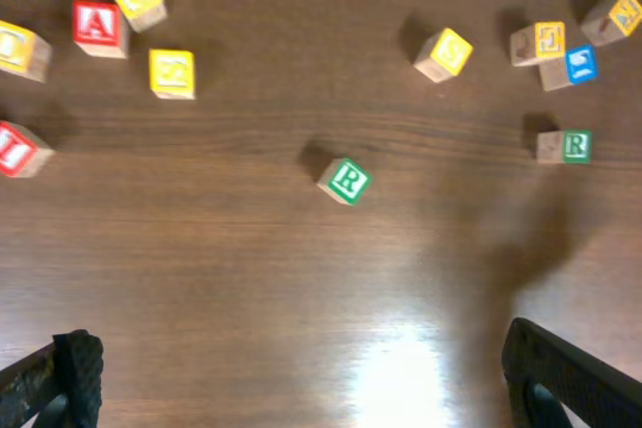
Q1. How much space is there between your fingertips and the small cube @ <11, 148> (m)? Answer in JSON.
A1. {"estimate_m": 0.284}

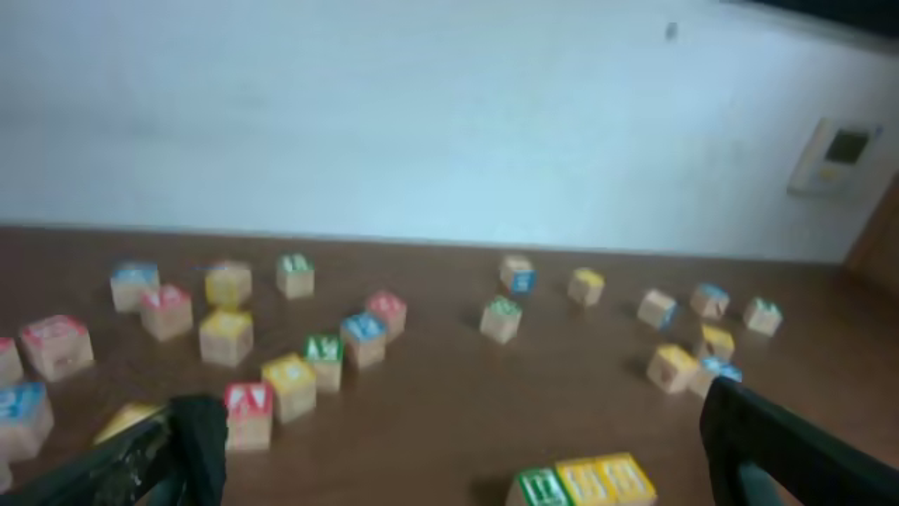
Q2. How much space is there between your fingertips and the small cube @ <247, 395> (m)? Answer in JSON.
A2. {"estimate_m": 0.264}

